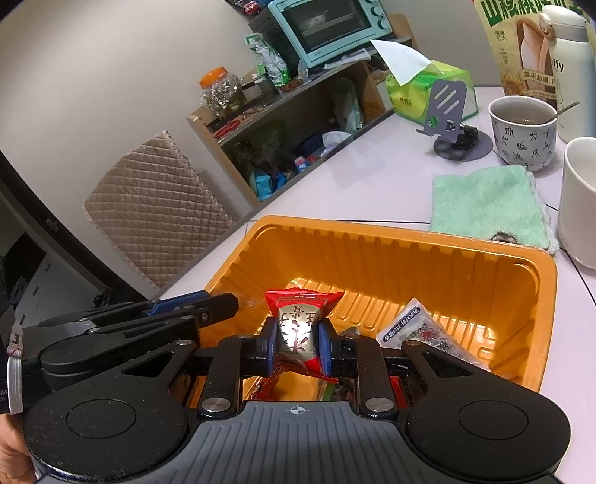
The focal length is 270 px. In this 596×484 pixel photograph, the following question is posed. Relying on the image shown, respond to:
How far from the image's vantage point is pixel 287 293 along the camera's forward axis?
0.500 ft

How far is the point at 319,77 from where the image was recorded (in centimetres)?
75.2

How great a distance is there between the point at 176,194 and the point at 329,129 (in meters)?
0.693

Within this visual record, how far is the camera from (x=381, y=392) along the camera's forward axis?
2.42 inches

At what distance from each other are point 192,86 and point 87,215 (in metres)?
0.659

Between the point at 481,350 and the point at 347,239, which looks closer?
the point at 481,350

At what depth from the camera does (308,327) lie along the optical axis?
0.131 metres

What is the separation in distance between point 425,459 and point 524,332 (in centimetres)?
13.0

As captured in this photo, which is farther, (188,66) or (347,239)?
(188,66)

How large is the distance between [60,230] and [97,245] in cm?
186.8

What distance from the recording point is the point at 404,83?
13.61 inches

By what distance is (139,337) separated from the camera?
10.9 centimetres

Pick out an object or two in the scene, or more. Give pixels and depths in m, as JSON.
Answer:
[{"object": "grey printed packet", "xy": [421, 331], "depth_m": 0.176}]

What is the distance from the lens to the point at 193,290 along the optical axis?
0.397 m

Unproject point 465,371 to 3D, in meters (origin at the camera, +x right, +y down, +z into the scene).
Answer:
(0.049, 0.034, 0.066)

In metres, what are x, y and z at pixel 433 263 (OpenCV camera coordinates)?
(0.094, 0.004, 0.177)

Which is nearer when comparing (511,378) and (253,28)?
(511,378)

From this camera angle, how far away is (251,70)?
0.985 m
